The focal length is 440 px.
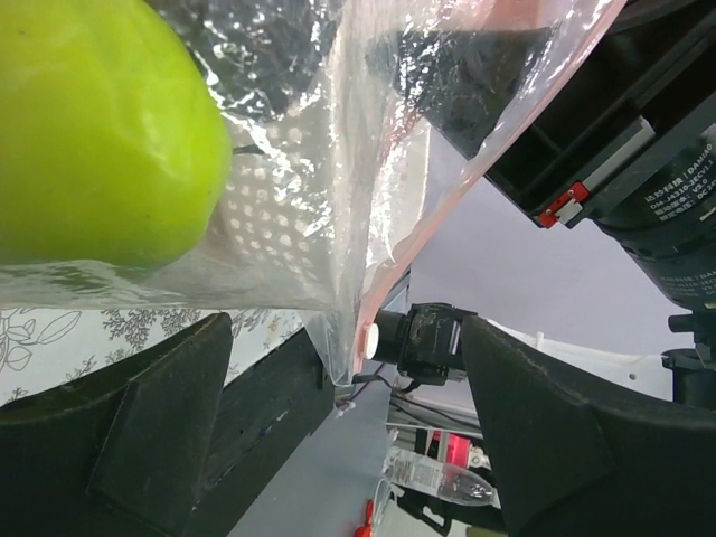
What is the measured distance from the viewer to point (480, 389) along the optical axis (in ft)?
0.427

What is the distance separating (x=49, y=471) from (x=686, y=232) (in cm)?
22.6

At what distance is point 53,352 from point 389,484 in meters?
0.877

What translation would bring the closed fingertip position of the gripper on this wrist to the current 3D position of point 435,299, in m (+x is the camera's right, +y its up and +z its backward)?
(0.160, -0.031, -0.657)

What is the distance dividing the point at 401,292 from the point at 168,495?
2.267ft

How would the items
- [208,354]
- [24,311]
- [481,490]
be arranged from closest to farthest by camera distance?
[208,354], [24,311], [481,490]

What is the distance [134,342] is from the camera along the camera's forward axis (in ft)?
0.725

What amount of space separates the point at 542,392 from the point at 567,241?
2.235ft

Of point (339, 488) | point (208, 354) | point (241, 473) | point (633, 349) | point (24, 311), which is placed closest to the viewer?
point (208, 354)

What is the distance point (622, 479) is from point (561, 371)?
1.25 inches

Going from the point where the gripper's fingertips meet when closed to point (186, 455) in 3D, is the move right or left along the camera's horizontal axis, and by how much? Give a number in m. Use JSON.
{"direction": "left", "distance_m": 0.041}

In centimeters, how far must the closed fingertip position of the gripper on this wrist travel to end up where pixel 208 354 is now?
4.5

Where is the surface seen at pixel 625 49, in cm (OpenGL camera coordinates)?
(9.5, 7.7, -14.9)

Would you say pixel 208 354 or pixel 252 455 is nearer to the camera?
pixel 208 354

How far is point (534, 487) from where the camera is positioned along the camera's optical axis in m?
0.094

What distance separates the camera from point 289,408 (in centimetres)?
40.4

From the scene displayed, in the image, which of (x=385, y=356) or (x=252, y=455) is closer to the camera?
(x=252, y=455)

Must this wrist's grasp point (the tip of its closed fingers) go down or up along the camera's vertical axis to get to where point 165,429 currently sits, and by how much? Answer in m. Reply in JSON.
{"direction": "down", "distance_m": 0.018}

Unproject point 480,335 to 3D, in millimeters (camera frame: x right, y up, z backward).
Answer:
(39, -19, -131)

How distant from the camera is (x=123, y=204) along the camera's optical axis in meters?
0.077

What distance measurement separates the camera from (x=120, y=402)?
8.0 centimetres

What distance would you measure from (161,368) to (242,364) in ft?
0.755

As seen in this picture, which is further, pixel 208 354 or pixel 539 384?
pixel 208 354

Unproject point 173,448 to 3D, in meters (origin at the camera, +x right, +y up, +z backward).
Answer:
(-0.042, -0.042, -0.104)

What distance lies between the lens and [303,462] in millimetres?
460

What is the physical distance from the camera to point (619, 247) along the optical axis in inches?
26.34

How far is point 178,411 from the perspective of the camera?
4.22 inches
